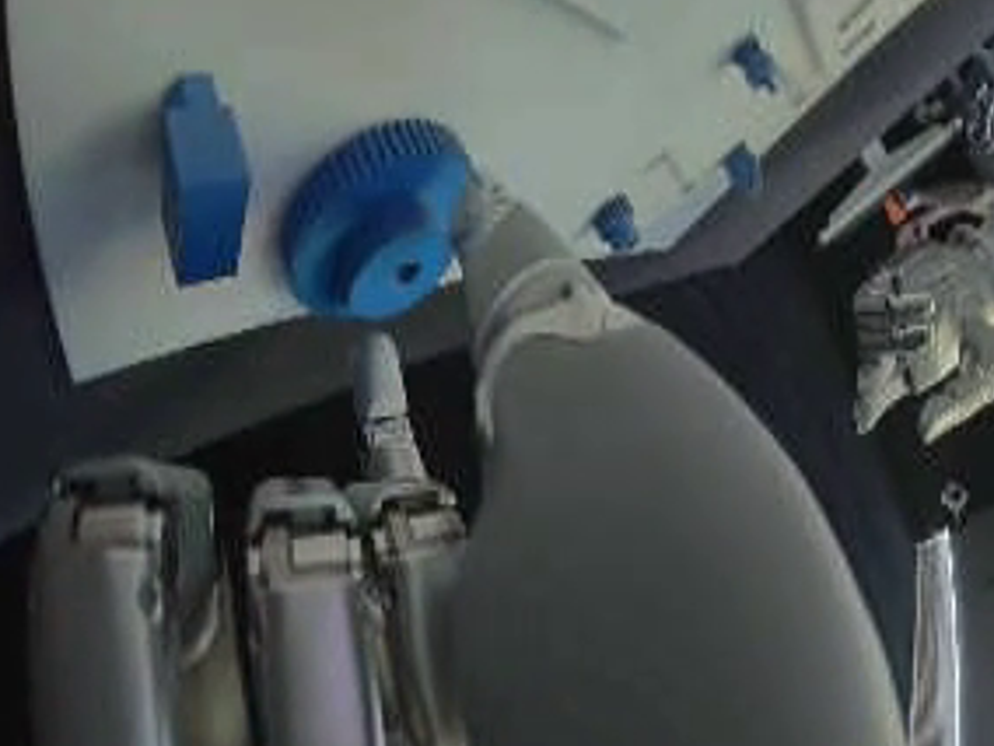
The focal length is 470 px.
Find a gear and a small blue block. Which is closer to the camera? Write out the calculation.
Gear: pixel (379, 222), depth ≈ 11.6 cm
Small blue block: pixel (204, 176), depth ≈ 6.4 cm
Compare the depths: 6.4 < 11.6
Closer: small blue block
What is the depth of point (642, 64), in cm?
14.6
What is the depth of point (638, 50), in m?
0.137
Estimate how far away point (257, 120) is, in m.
0.087
